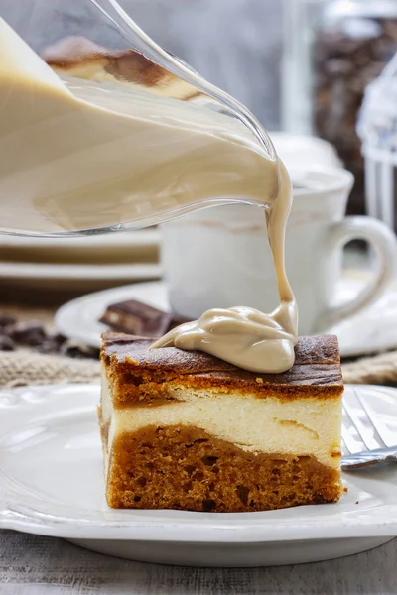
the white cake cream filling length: 0.070 meters
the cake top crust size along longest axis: 0.070 meters
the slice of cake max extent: 0.070 meters
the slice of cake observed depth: 0.433 meters
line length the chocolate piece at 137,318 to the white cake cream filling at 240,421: 0.177 meters
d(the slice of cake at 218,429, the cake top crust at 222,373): 0.017 meters
